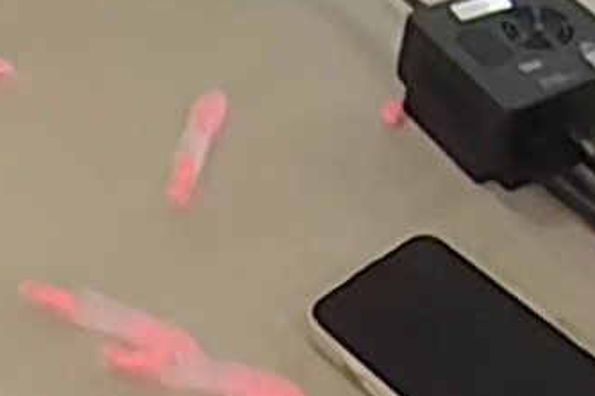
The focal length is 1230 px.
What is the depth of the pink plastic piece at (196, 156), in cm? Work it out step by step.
Endpoints: (218, 90), (170, 202)
Physical span: about 5.5 cm
Apparent span = sqrt((218 - 170)^2 + (202 - 90)^2) = 122 px
Depth = focal length * physical span / apparent span = 1230 * 5.5 / 122 = 55.5 cm
